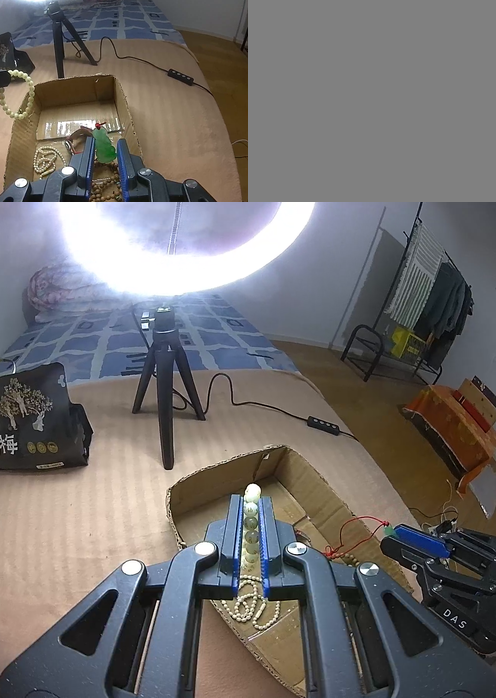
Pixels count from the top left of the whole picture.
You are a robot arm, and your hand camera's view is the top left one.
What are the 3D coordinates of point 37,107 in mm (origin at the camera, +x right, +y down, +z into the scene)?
(-171, 14, 268)

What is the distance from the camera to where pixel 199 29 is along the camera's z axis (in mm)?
1483

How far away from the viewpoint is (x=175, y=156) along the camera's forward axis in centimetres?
23.8

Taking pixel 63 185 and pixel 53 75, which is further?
pixel 53 75

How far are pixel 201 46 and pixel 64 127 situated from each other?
1450 mm

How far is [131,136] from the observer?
0.686ft

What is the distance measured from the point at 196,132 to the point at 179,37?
0.469 metres

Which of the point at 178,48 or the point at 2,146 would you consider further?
the point at 178,48

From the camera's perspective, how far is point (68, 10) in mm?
923

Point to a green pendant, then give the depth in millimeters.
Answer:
(103, 147), 124 millimeters

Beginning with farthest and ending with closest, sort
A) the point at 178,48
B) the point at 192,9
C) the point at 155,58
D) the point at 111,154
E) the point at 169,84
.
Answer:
the point at 192,9
the point at 178,48
the point at 155,58
the point at 169,84
the point at 111,154

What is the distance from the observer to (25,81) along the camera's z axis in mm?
367

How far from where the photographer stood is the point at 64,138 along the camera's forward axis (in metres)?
0.247

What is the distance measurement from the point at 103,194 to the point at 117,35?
1.845 ft

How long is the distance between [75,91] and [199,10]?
1.698m

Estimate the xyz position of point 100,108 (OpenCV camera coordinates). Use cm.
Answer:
(-4.6, 1.5, 29.5)

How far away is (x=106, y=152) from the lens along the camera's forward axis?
12.3 cm

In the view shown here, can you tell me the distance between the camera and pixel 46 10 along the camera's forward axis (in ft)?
0.914

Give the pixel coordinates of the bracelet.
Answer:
[20,97]
